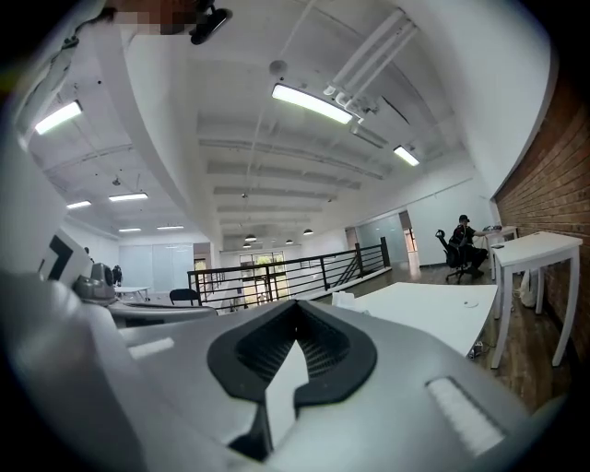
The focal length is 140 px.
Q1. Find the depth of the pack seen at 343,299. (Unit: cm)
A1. 45.8 cm

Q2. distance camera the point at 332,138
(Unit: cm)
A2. 270.7 cm

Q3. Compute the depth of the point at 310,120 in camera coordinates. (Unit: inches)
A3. 85.9 in

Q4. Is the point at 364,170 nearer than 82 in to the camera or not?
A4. no

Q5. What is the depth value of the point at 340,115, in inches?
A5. 61.7 in

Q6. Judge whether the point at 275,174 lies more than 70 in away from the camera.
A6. yes

